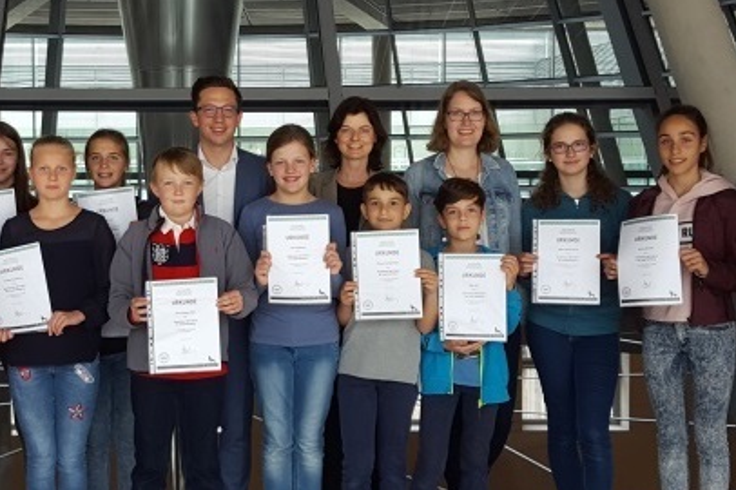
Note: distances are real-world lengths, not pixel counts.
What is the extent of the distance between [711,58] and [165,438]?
403 centimetres

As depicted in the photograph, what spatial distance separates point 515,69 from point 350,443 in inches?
159

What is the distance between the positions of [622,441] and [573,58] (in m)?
2.99

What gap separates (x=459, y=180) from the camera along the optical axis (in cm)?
550

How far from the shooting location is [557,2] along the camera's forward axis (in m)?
8.67

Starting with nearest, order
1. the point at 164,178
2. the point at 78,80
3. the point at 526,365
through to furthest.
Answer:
the point at 164,178
the point at 78,80
the point at 526,365

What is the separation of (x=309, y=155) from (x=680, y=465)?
2.16m

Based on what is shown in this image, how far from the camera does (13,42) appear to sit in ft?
24.3

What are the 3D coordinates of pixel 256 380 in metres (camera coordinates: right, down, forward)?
(-0.51, 0.61, 5.49)

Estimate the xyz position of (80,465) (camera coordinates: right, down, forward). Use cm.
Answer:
(-126, 97, 524)

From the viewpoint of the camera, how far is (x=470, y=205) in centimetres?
545

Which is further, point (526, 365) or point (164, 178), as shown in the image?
point (526, 365)

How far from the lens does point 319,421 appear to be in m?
5.46

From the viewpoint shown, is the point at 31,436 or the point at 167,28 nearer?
the point at 31,436

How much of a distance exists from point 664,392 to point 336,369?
149 cm

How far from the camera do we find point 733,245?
216 inches

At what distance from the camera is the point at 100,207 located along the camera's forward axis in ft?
18.2

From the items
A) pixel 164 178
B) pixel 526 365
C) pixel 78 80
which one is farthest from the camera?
pixel 526 365

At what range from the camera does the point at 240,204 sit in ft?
18.8

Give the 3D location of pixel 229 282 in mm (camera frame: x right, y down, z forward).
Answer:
(-609, 163, 5294)

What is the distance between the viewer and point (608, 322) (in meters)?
5.69

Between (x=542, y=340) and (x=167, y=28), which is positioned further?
(x=167, y=28)

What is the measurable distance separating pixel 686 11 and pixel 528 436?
160 inches
